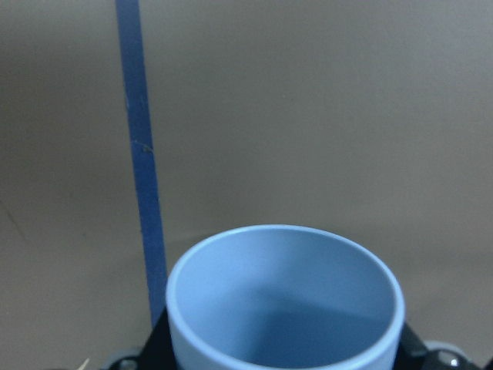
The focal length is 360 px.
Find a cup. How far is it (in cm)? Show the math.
Position in the image: (264, 297)
Edges: (166, 297), (402, 297)
Span in the image = 402 - 166 = 236 px
Actual span ~ 9.9 cm
Depth = focal length * actual span / span in the image = 360 * 9.9 / 236 = 15.1 cm
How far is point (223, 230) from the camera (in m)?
0.17
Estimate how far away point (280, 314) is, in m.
0.15
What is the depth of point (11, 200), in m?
0.16
